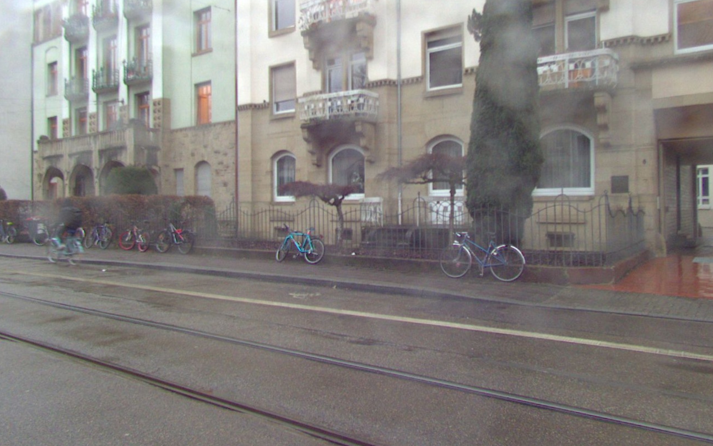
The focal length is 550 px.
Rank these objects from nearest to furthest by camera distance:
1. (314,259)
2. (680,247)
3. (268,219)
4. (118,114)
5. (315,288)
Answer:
(315,288)
(314,259)
(680,247)
(268,219)
(118,114)

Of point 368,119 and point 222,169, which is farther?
point 222,169

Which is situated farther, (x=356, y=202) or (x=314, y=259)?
(x=356, y=202)

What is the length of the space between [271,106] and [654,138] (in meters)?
14.5

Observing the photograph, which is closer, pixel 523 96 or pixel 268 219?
pixel 523 96

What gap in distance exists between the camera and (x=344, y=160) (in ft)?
71.0

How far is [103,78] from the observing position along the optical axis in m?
30.0

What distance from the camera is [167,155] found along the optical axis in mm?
26823

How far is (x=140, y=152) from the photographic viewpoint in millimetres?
25702

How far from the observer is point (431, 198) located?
51.2 feet

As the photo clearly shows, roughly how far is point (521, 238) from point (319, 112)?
10499 mm

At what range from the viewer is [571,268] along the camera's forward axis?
1048 cm

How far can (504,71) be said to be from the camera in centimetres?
1167

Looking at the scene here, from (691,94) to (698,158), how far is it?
9.90 m

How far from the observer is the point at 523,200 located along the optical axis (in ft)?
38.5

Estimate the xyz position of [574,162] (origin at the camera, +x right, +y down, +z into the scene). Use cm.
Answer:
(641, -172, 1641)

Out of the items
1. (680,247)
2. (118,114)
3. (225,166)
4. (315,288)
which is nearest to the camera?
(315,288)

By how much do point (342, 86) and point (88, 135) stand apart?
15.2 meters

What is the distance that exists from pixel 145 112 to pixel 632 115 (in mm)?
23818

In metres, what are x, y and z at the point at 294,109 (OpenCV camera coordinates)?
(-2.55, -4.52, 22.29)

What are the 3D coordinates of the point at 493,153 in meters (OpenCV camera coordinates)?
(2.89, -1.42, 11.67)

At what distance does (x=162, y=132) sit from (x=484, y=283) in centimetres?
2045

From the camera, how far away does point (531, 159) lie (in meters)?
11.5
